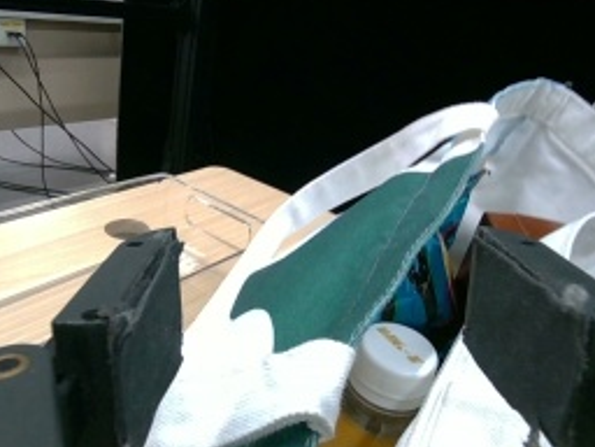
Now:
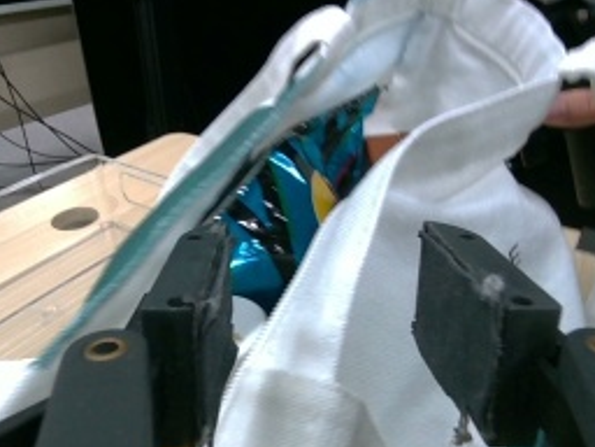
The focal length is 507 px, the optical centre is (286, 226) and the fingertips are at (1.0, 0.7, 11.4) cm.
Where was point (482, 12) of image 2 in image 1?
[576, 126]
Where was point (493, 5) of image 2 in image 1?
[588, 123]
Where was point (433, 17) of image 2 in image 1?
[532, 121]
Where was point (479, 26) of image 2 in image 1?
[572, 137]
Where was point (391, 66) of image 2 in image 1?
[487, 154]
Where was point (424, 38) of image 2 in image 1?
[519, 136]
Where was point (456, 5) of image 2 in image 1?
[554, 116]
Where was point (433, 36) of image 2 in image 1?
[528, 136]
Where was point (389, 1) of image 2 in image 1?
[508, 102]
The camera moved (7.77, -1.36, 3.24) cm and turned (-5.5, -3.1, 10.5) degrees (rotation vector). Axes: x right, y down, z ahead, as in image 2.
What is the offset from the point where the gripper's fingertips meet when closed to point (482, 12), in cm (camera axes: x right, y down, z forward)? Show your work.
Match in image 1: (576, 126)
Lens distortion: small
With the camera's turn undone = (576, 126) rotated by (5.5, 3.1, -10.5) degrees = (593, 13)
Shift in x = 593 - 482 = 111 px
Pixels from centre = 593 - 286 = 307 px
Depth = (focal length · move right - pixels from centre · move ahead) / shift = (507 · 7.77 - 307 · 3.24) / 111 = (3939.39 - 994.68) / 111 = 2944.71 / 111 = 26.5 cm
Right of the camera = (x - centre x) · depth / focal length = (482 - 286) · 26.5 / 507 = 10.2 cm
Down from the camera = (y - centre y) · depth / focal length = (12 - 226) · 26.5 / 507 = -11.2 cm
Offset = (right, down, depth) - fingertips = (10.2, -11.2, 26.5) - (1.0, 0.7, 11.4) = (9.2, -11.9, 15.1) cm
Is that point where the fingertips would close? no
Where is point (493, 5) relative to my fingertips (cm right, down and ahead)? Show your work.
Match in image 1: (588, 123)
Lens distortion: small
With the camera's turn undone = (588, 123) rotated by (5.5, 3.1, -10.5) degrees = (606, 7)
Shift in x = 606 - 493 = 113 px
Pixels from centre = 606 - 286 = 320 px
Depth = (focal length · move right - pixels from centre · move ahead) / shift = (507 · 7.77 - 320 · 3.24) / 113 = (3939.39 - 1036.8) / 113 = 2902.59 / 113 = 25.7 cm
Right of the camera = (x - centre x) · depth / focal length = (493 - 286) · 25.7 / 507 = 10.5 cm
Down from the camera = (y - centre y) · depth / focal length = (5 - 226) · 25.7 / 507 = -11.2 cm
Offset = (right, down, depth) - fingertips = (10.5, -11.2, 25.7) - (1.0, 0.7, 11.4) = (9.5, -11.9, 14.3) cm
Is that point where the fingertips would close? no
